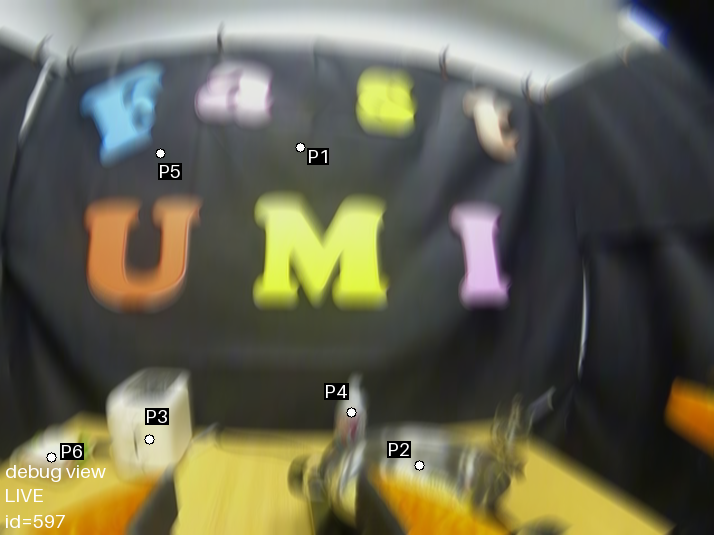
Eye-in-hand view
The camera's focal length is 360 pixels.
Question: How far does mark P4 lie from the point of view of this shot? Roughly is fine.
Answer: The camera is separated from mark P4 by 0.60 metres.

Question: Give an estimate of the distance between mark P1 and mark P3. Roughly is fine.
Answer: Straight-line distance, mark P1 to mark P3: 0.89 metres.

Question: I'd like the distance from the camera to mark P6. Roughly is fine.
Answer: The z-distance from the camera to mark P6 is 0.36 metres.

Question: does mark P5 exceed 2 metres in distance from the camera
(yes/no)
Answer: no

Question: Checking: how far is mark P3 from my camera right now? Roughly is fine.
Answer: From the viewpoint of this photo, mark P3 is 0.45 metres away.

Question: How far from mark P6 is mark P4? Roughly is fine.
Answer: Straight-line distance, mark P4 to mark P6: 0.57 metres.

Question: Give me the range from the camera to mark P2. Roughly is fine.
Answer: Looking through the camera, mark P2 is about 0.48 metres away.

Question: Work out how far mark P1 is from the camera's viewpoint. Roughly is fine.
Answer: The camera is separated from mark P1 by 0.95 metres.

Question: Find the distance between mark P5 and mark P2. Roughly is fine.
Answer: The segment joining mark P5 and mark P2 has a length of 1.04 metres.

